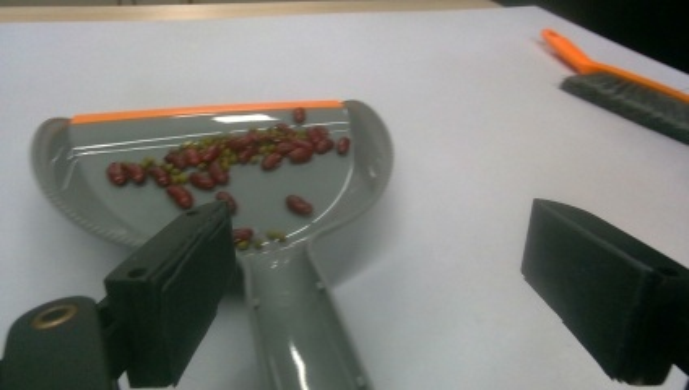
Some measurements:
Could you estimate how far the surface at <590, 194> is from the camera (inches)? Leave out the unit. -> 9.8
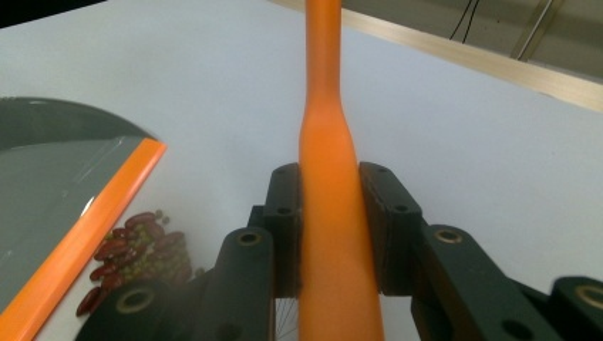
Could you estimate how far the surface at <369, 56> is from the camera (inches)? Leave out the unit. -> 13.1
